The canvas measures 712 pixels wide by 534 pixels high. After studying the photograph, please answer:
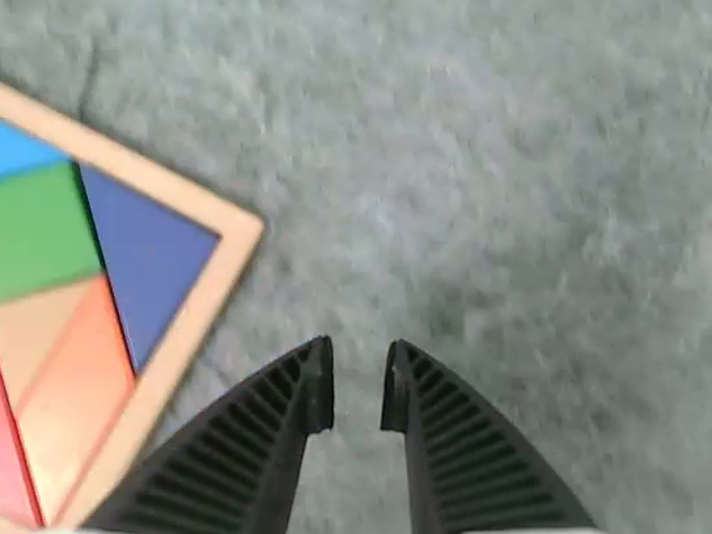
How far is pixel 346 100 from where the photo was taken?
0.206 meters

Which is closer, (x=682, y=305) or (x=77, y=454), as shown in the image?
(x=77, y=454)

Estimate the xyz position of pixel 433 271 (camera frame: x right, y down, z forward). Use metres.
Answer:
(0.027, 0.002, 0.203)

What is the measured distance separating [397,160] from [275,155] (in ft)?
0.138

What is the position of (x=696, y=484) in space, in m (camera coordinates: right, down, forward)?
(0.119, 0.076, 0.203)

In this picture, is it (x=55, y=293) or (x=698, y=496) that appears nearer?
(x=55, y=293)

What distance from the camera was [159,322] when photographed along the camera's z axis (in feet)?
0.601

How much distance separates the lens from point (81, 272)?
0.182 m

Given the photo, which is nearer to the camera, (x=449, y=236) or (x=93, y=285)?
(x=93, y=285)

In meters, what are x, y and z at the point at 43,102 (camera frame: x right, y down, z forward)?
(-0.101, -0.053, 0.196)

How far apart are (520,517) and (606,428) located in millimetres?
139

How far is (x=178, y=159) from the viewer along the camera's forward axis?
0.199 meters

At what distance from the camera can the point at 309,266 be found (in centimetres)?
19.9

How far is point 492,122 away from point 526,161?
1.9cm

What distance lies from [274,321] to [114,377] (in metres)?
0.050

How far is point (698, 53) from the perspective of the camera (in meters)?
0.221

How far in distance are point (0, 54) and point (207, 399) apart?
0.131 metres

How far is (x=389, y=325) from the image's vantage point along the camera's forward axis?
0.654 ft

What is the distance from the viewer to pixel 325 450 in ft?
0.634

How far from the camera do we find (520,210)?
0.208 m

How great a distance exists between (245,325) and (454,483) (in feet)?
0.388
